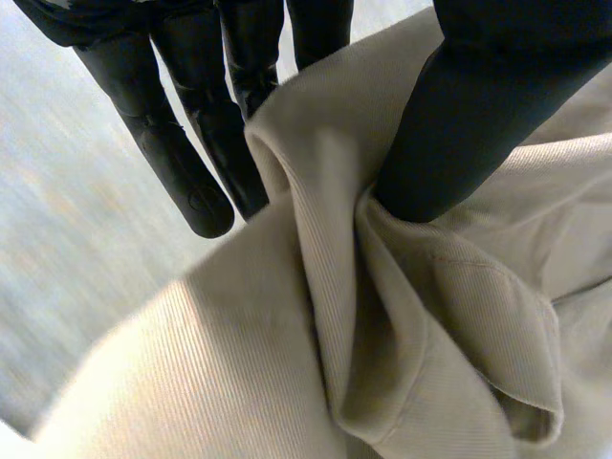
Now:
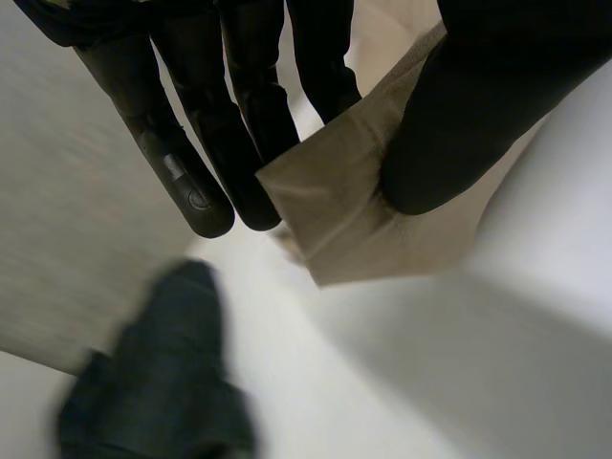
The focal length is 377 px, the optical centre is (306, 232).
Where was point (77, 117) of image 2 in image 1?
[192, 254]
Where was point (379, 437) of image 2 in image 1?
out of view
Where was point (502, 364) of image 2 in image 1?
out of view
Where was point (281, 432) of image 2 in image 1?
out of view
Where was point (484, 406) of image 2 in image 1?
out of view
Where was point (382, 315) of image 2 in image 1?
out of view
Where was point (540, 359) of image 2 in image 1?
out of view
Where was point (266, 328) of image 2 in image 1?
out of view
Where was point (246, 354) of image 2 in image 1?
out of view
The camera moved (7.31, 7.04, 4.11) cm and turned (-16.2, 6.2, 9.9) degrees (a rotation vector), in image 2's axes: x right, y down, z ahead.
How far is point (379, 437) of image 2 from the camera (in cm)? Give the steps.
Same point in image 1: out of view, so can't triangulate
Estimated depth ≈ 22.2 cm
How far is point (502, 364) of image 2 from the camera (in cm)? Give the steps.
Same point in image 1: out of view, so can't triangulate
Estimated depth ≈ 19.7 cm
